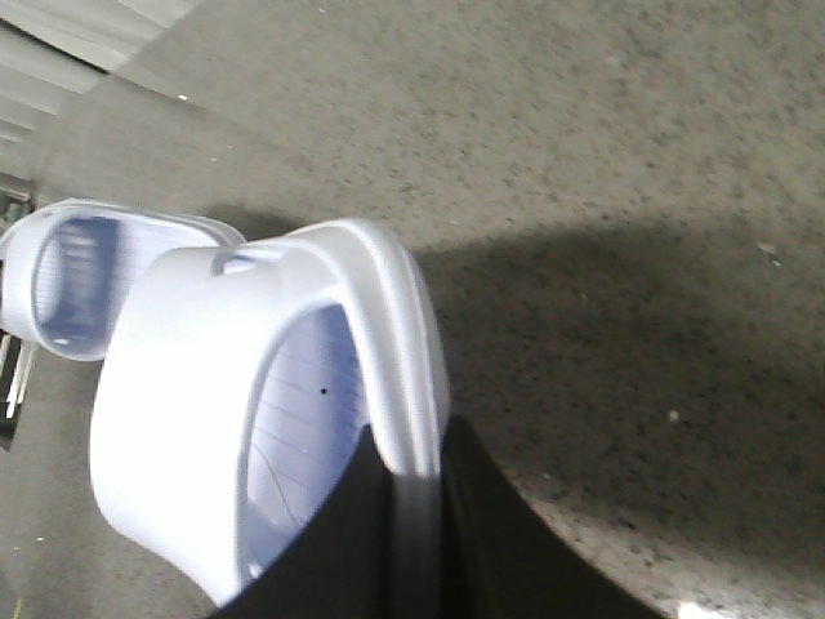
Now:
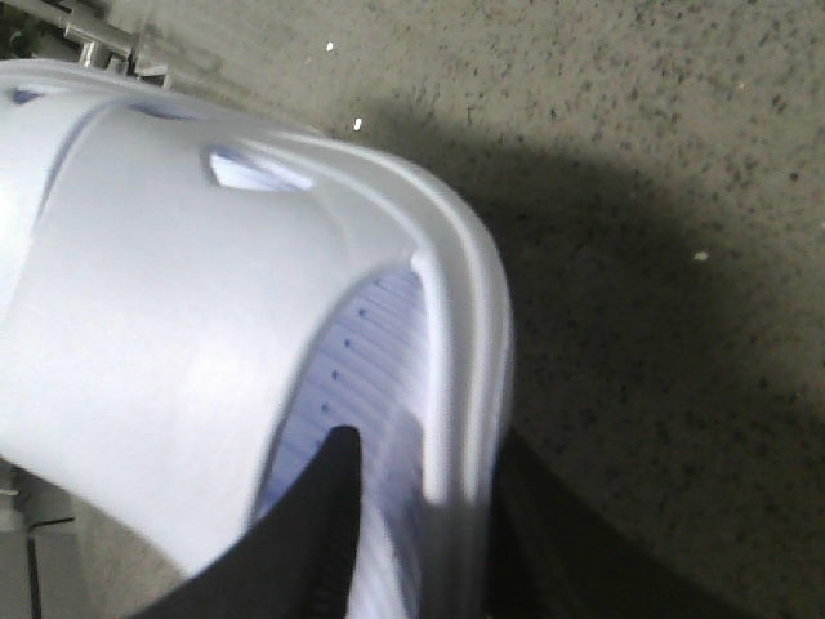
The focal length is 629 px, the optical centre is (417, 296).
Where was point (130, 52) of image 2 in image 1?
[29, 196]
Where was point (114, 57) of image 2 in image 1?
[13, 202]
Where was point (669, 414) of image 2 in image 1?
[455, 270]
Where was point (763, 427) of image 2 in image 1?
[490, 256]
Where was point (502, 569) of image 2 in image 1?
on the gripper
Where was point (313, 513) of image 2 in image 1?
on the gripper
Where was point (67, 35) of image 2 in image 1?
out of view
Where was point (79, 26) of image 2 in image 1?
out of view
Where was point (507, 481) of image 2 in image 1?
on the gripper
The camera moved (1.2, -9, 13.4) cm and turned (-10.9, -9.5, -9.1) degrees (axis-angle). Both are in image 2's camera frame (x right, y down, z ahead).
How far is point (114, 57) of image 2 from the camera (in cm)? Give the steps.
Same point in image 1: (13, 202)
Lens distortion: small
Without the rotation = (13, 202) rotated by (10.9, 9.5, 9.1) degrees = (158, 34)
Shift in x = 158 - 114 = 44 px
Pixels from centre = 158 - 417 = -259 px
Depth = (focal length · move right - pixels from centre · move ahead) / shift = (629 · 1.2 - (-259) · 13.4) / 44 = (754.8 - (-3470.6)) / 44 = 4225.4 / 44 = 96.0 cm
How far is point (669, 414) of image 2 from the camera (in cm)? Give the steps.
Same point in image 1: (455, 270)
Lens distortion: small
Without the rotation = (455, 270) rotated by (10.9, 9.5, 9.1) degrees = (578, 161)
Shift in y = 161 - 414 = -253 px
Pixels from centre = 161 - 296 = -135 px
Depth = (focal length · move down - pixels from centre · move ahead) / shift = (629 · (-9) - (-135) · 13.4) / (-253) = (-5661 - (-1809)) / (-253) = -3852 / (-253) = 15.2 cm
